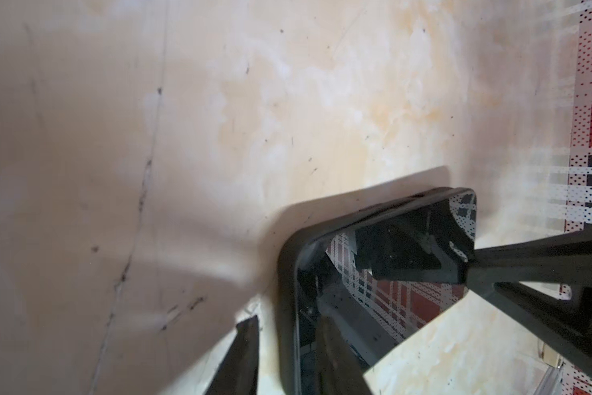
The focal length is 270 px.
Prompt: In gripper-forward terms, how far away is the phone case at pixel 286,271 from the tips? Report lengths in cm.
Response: 1.7

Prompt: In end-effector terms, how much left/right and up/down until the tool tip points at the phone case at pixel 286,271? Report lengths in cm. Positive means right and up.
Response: 0.1, 1.2

